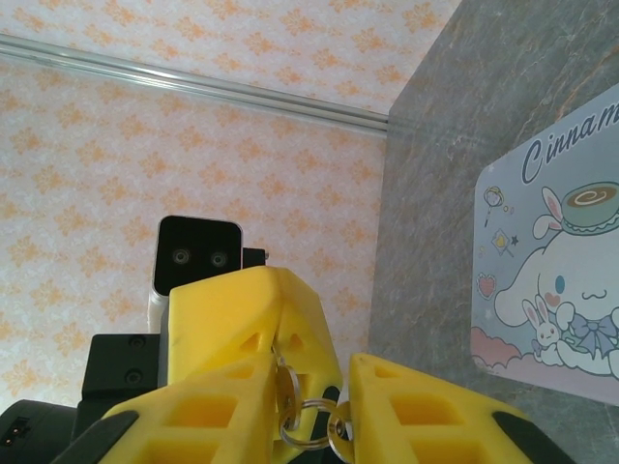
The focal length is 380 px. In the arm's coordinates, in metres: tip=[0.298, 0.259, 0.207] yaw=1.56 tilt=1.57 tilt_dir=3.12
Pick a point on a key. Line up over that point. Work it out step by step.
Key: pixel (283, 385)
Spot straight below the gripper: (314, 371)
Gap right in the image ≈ -0.003 m
Gap up in the image ≈ -0.003 m
Image right, in the arm's axes = (cos(yaw), sin(yaw)) = (cos(1.56), sin(1.56)) = (0.011, 1.000)
Image up, in the arm's axes = (-sin(yaw), cos(yaw)) = (-1.000, 0.011)
Move = gap right × image right + gap up × image up = -0.003 × (0.011, 1.000) + (-0.003) × (-1.000, 0.011) = (0.003, -0.003) m
Goal = tip + move = (0.298, 0.259) + (0.003, -0.003) = (0.301, 0.256) m
Length of the move = √(0.003² + (-0.003)²) = 0.004 m
Lined up before the move (within 0.02 m)? 0.004 < 0.02, so yes
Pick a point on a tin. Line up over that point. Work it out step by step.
Tin: pixel (542, 280)
Spot straight below the gripper: (314, 371)
Gap right in the image ≈ -0.006 m (as if seen from straight overhead; perspective puts the point's pixel right of the landing spot)
Gap up in the image ≈ 0.085 m
Image right, in the arm's axes = (cos(yaw), sin(yaw)) = (cos(1.56), sin(1.56)) = (0.011, 1.000)
Image up, in the arm's axes = (-sin(yaw), cos(yaw)) = (-1.000, 0.011)
Move = gap right × image right + gap up × image up = -0.006 × (0.011, 1.000) + 0.085 × (-1.000, 0.011) = (-0.085, -0.005) m
Goal = tip + move = (0.298, 0.259) + (-0.085, -0.005) = (0.213, 0.254) m
Length of the move = √((-0.085)² + (-0.005)²) = 0.085 m
Lined up before the move (within 0.02 m)? 0.085 ≥ 0.02, so no
